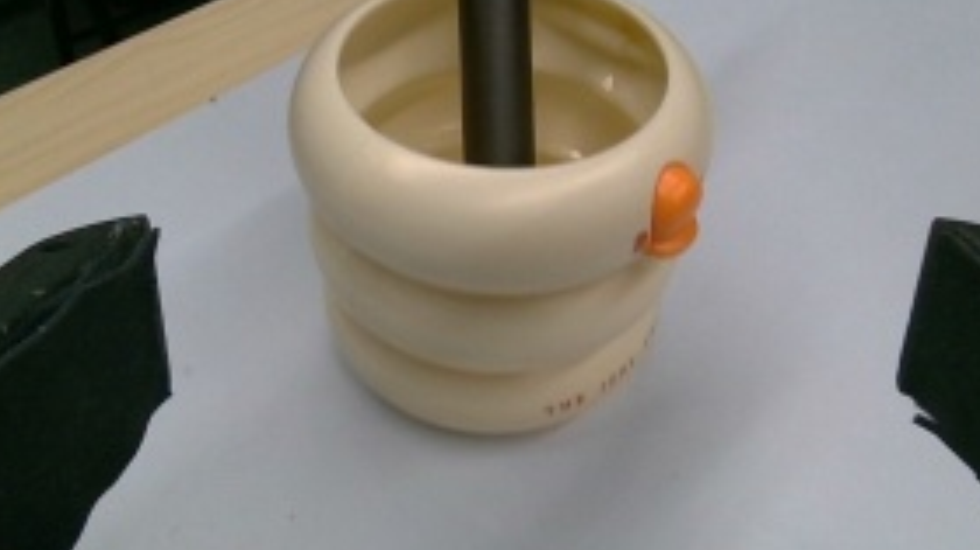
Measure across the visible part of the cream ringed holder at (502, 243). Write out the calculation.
Real size: about 8.7 cm
Edge pixels: (309, 203), (701, 203)
Size in the image = 701 - 309 = 392 px
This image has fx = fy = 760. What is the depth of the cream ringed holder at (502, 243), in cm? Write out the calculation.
Distance = focal length * real size / size in the image = 760 * 8.7 / 392 = 16.9 cm
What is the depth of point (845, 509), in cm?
20.9
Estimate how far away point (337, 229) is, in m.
0.18
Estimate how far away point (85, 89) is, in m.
0.36
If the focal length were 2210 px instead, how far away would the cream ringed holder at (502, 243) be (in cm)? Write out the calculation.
Distance = focal length * real size / size in the image = 2210 * 8.7 / 392 = 49.0 cm
